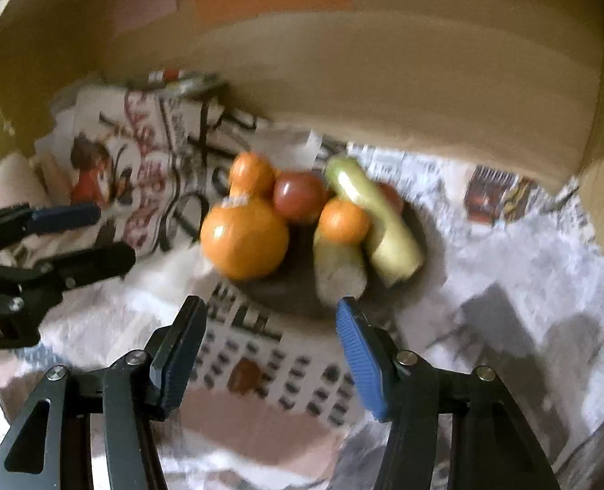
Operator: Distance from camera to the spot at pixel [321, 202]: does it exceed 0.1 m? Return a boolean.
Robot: True
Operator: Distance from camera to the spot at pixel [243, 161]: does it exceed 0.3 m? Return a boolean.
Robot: False
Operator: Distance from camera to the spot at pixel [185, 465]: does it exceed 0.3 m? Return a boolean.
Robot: False
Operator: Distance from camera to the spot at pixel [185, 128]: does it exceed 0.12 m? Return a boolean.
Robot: True
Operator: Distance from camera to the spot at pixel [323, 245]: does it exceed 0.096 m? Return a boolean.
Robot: True
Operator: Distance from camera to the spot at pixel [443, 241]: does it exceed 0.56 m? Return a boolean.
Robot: False
